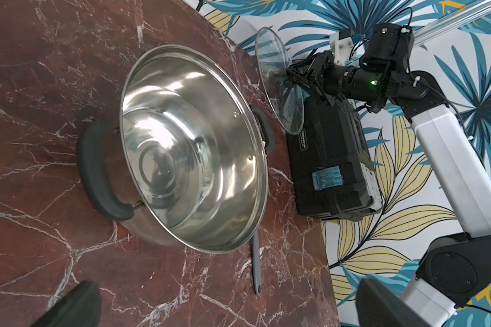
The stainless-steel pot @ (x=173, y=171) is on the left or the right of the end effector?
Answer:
left
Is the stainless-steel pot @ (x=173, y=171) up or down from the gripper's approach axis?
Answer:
down
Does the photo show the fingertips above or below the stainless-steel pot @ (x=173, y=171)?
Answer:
below
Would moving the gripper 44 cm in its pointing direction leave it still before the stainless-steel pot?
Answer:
no
